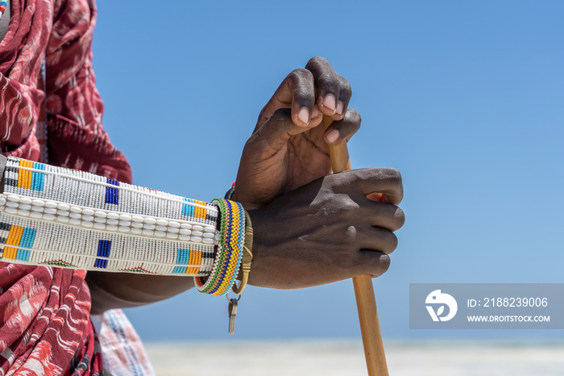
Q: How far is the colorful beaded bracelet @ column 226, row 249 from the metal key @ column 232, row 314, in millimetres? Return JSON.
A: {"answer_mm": 80}
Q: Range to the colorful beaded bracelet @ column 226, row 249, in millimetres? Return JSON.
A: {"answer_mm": 659}
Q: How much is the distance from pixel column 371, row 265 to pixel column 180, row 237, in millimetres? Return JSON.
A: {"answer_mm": 161}
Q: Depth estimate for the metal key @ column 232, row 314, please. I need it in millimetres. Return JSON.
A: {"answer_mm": 715}
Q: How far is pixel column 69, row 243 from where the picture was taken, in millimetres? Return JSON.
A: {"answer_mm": 625}
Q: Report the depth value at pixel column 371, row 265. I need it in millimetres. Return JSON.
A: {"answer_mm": 707}
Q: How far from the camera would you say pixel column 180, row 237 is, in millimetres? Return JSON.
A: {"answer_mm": 650}
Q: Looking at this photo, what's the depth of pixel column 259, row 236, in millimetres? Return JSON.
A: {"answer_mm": 681}
